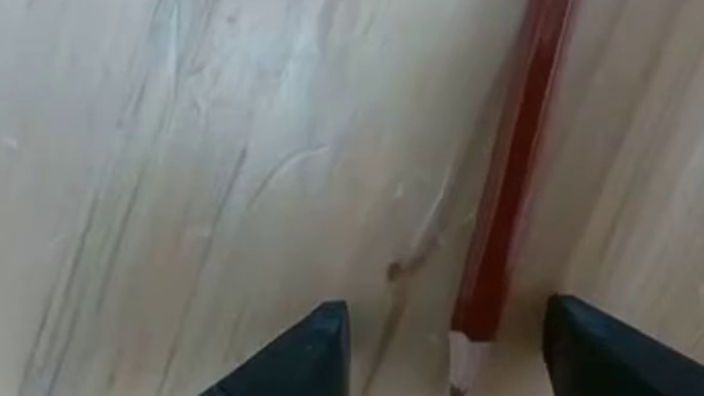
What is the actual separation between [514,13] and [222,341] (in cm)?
6.7

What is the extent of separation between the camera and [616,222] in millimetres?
98

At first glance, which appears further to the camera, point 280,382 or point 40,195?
point 40,195

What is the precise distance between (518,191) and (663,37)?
0.030 metres

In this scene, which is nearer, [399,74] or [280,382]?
[280,382]

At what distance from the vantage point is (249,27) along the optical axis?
9.8cm

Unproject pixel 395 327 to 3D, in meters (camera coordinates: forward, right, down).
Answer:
(0.103, 0.007, 0.020)

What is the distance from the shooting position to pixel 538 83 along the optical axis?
3.71 inches

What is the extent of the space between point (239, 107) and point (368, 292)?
34 millimetres

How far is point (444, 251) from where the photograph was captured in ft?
0.330

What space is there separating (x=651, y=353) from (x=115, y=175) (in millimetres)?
80

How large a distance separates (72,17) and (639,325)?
97 mm

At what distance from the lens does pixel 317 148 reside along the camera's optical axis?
10.0cm

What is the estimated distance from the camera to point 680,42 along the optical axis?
0.093 m

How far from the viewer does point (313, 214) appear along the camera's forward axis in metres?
0.101

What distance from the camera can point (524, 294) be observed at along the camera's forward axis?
10.1 centimetres

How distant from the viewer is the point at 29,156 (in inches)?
4.08

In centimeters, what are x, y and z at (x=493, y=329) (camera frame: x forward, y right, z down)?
(10.1, 2.2, 2.0)

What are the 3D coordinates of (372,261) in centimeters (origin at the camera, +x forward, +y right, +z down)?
(10.2, 0.3, 1.0)

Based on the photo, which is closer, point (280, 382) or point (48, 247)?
point (280, 382)

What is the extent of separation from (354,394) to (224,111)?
0.048m
